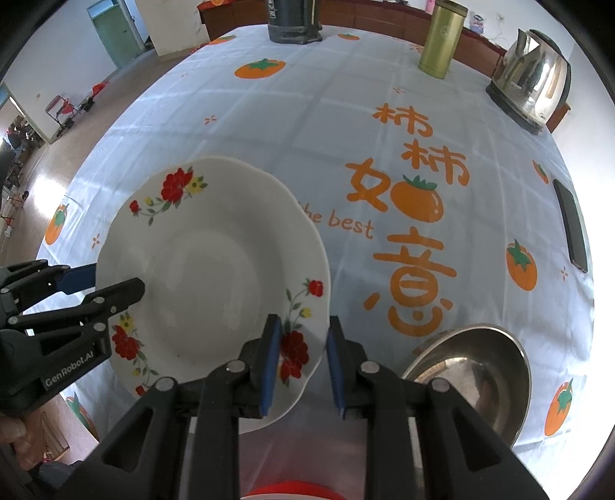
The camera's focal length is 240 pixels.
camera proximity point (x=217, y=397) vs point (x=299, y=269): Point (x=217, y=397)
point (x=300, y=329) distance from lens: 12 cm
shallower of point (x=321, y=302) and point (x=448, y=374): Point (x=321, y=302)
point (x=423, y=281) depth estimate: 18 cm
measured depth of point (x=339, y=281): 18 cm
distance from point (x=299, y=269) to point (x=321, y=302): 2 cm
